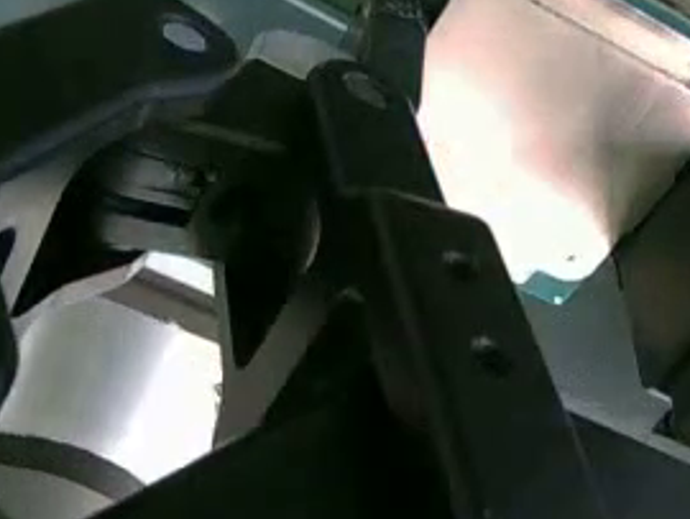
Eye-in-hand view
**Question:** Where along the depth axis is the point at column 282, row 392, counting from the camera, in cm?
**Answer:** The depth is 9.2 centimeters.

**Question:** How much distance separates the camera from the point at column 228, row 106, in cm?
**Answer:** Somewhere near 10.7 centimeters.

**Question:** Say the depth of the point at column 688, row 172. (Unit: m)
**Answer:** 0.141 meters, roughly.

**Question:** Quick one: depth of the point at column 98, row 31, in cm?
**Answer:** About 10.1 centimeters from the camera.

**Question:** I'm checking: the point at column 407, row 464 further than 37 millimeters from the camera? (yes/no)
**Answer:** Yes.

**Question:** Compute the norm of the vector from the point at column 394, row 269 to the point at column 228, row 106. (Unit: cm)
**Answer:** Around 3.3 centimeters, point to point.

